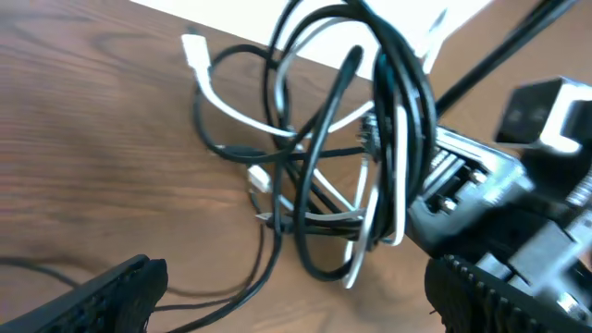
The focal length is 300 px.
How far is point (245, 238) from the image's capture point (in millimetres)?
410

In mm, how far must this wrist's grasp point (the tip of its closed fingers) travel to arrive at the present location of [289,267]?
356

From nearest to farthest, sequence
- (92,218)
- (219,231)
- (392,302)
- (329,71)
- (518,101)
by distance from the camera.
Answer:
(518,101) < (92,218) < (219,231) < (392,302) < (329,71)

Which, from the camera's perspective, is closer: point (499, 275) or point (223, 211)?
point (499, 275)

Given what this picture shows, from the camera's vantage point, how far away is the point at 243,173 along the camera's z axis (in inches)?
17.99

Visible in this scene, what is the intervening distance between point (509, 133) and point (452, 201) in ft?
0.245

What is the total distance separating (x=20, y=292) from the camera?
0.829ft

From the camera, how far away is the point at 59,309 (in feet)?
0.197

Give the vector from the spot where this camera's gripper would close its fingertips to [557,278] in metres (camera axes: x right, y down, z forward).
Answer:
(0.133, 0.023, 0.056)

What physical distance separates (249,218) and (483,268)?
329 millimetres

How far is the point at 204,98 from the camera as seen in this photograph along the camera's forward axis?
472mm

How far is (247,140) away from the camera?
19.34 inches

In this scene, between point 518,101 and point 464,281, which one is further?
point 518,101

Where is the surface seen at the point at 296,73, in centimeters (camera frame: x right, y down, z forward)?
(-0.4, -20.9, 67.2)

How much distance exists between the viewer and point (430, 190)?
0.159 m

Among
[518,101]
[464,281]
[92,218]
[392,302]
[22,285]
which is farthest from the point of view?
[392,302]

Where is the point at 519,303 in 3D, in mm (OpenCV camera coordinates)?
(47, 29, 63)

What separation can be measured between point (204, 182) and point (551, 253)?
367 mm

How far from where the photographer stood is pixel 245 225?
0.419 metres

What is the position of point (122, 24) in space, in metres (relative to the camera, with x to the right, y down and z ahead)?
(-0.258, -0.209, 0.436)

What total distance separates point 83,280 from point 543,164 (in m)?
0.377

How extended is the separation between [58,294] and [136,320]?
259mm

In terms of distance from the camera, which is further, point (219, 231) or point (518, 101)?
point (219, 231)

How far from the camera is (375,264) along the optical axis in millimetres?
555

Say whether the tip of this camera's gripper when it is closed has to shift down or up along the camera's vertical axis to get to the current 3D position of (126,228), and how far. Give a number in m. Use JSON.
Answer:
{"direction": "down", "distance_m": 0.033}

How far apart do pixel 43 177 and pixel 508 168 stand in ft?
1.277

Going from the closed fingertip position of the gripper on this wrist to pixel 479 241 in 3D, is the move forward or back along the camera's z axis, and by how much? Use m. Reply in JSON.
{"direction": "forward", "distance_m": 0.054}
